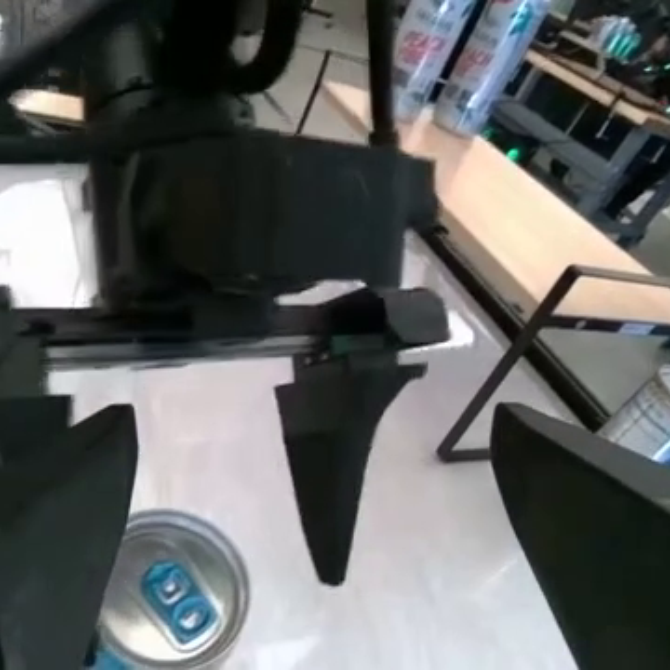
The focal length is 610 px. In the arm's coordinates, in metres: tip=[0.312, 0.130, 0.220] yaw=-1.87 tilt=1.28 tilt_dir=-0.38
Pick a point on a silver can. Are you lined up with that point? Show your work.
Silver can: pixel (175, 602)
Where the gripper would land, going straight down: (216, 648)
Error right in the image ≈ -0.012 m
Error up in the image ≈ 0.010 m
Image right, in the arm's axes = (cos(yaw), sin(yaw)) = (cos(-1.87), sin(-1.87)) = (-0.295, -0.956)
Image up, in the arm's axes = (-sin(yaw), cos(yaw)) = (0.956, -0.295)
Move = error right × image right + error up × image up = -0.012 × (-0.295, -0.956) + 0.010 × (0.956, -0.295) = (0.013, 0.009) m
New position = tip + move = (0.312, 0.130) + (0.013, 0.009) = (0.325, 0.139) m
Length of the move = √(0.013² + 0.009²) = 0.016 m
Lined up (within 0.02 m)? 0.016 < 0.02, so yes
